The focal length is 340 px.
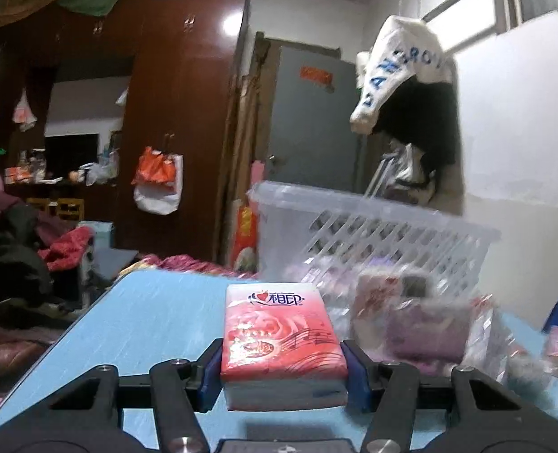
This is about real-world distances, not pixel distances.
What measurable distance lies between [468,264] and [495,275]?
0.851 meters

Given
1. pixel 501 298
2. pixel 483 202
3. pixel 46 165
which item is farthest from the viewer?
pixel 46 165

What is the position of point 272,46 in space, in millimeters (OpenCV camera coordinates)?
(-65, -1658, 2750)

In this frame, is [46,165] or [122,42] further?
[46,165]

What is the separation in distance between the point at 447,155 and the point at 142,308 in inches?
53.95

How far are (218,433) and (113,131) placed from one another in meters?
3.167

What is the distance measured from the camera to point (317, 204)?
288mm

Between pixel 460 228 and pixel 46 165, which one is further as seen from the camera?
pixel 46 165

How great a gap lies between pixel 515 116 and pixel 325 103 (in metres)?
1.939

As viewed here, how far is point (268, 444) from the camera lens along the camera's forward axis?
57 mm

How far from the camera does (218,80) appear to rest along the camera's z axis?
91.03 inches

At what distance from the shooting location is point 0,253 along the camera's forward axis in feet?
2.256

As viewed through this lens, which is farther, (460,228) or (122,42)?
(122,42)

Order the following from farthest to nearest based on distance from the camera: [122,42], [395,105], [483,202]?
[122,42], [395,105], [483,202]

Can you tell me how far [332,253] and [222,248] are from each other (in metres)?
2.401

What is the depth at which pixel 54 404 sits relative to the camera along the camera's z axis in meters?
0.064

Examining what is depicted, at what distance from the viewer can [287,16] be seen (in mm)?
2771

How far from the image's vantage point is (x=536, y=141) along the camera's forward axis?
823 mm

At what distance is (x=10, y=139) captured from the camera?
220.5cm

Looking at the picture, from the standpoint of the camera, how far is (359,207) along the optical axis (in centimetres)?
29.0

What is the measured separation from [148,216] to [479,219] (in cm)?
216.3

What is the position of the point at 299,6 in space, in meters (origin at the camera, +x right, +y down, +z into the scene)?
(0.179, -2.171, 2.758)

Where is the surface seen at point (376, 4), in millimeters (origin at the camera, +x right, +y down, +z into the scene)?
(837, -2019, 2431)
